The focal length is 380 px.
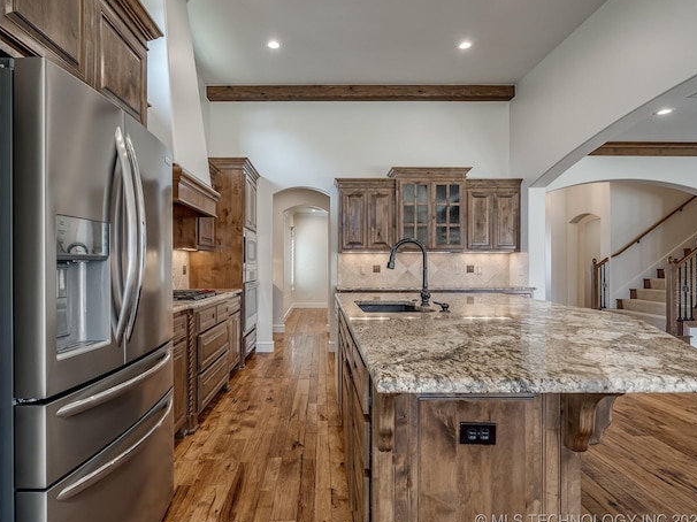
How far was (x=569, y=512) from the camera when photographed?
47.8 inches

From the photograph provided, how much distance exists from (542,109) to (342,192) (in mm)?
2505

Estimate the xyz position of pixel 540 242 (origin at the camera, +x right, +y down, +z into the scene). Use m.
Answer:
(2.43, -0.24, 4.93)

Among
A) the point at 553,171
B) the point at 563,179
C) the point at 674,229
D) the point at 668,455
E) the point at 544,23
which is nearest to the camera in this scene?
the point at 668,455

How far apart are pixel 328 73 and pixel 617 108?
10.0ft

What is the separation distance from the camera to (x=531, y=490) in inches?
47.4

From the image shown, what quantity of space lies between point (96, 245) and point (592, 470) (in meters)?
2.74

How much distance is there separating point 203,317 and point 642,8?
410 cm

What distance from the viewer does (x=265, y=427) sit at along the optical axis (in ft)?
9.30

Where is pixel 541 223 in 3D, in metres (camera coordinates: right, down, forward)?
(2.47, -0.48, 4.97)

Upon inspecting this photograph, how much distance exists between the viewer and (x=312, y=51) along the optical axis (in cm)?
417

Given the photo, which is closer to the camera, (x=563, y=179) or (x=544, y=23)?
(x=544, y=23)

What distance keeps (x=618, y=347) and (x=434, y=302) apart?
55.4 inches

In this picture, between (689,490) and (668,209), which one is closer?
(689,490)

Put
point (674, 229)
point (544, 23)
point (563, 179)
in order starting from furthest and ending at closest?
point (674, 229) → point (563, 179) → point (544, 23)

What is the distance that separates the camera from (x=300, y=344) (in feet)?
18.8

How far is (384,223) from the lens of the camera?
490 cm

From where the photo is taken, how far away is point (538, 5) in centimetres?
350

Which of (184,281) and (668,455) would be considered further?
(184,281)

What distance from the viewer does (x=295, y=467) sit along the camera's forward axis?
7.47 ft

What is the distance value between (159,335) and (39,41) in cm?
113

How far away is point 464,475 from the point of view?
46.7 inches

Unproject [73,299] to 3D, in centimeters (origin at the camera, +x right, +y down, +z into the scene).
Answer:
(-90, 13, 124)
